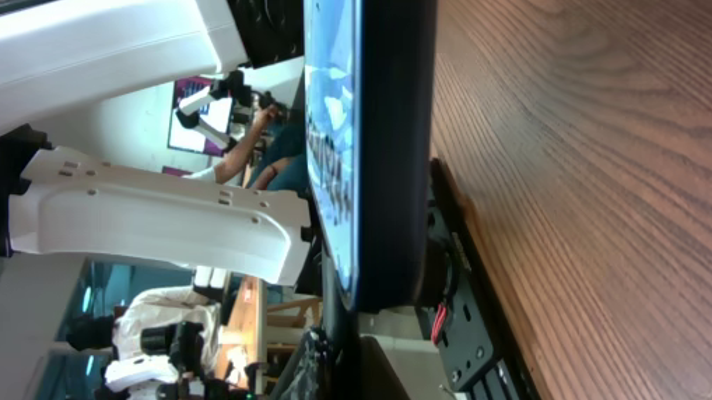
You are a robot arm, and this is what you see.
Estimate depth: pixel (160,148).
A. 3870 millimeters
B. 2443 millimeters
A.
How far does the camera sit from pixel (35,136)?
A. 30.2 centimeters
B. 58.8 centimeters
A.
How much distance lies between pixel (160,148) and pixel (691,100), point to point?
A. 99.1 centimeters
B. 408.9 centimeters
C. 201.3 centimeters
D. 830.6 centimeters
B.
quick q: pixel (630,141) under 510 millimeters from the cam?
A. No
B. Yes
B.
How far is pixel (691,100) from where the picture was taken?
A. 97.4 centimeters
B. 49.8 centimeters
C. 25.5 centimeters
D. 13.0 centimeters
C.
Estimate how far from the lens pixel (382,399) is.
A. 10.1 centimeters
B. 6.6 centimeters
B.
